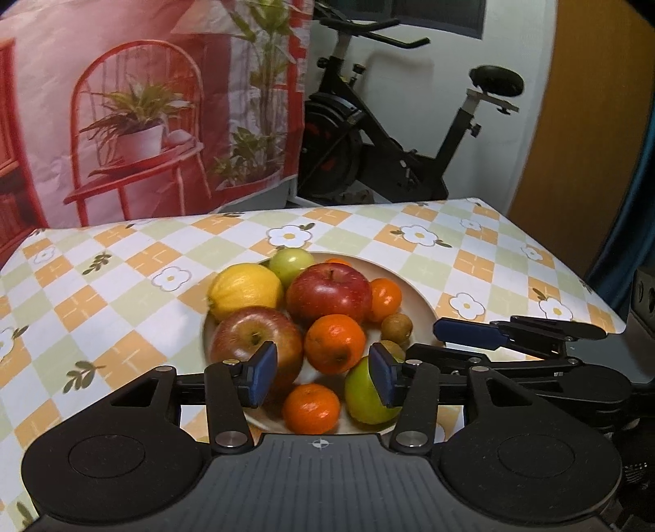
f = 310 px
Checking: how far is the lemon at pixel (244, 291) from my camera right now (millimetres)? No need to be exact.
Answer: 221
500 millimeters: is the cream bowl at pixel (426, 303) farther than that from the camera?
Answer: Nope
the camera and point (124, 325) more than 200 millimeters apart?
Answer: Yep
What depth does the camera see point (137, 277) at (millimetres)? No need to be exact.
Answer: 302
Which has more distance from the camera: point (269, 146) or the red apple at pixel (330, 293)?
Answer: point (269, 146)
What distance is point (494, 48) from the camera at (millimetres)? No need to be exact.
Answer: 867
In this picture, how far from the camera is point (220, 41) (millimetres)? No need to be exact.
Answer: 680
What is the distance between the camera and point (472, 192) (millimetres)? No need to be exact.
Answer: 1298
